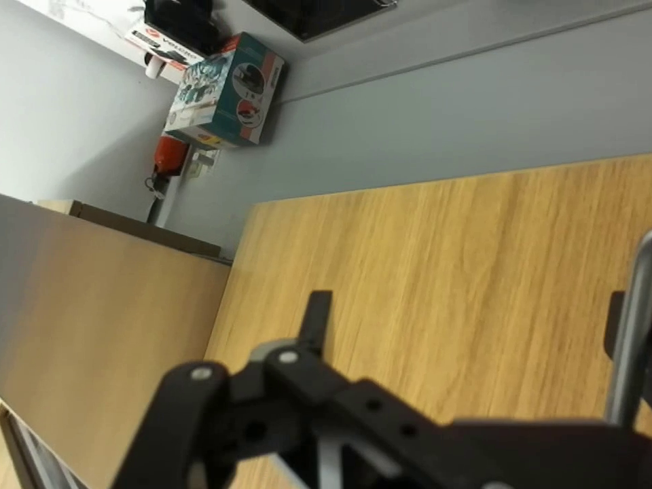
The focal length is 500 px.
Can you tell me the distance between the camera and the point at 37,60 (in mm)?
1580

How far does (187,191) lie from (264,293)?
4.242ft

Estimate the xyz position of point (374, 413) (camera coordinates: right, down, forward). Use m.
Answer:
(0.009, 0.030, 0.089)

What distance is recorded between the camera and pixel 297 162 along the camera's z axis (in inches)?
47.41

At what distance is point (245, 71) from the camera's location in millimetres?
1262

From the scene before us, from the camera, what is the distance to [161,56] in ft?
4.715

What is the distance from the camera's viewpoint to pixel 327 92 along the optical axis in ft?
3.899

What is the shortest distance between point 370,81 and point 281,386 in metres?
1.039

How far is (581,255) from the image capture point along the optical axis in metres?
0.242

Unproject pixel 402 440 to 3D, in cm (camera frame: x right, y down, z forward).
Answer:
(1.3, 3.3, 8.2)

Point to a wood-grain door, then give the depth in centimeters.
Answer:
[461, 251], 30.2 centimeters

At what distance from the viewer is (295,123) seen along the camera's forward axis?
4.139 feet

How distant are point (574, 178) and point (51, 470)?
0.812 m

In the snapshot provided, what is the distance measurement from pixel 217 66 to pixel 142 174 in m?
0.618

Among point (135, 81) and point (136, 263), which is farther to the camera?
point (135, 81)

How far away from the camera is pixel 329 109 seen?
3.804ft

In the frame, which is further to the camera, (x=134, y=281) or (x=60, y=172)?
(x=60, y=172)

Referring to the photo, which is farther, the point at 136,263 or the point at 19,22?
the point at 19,22
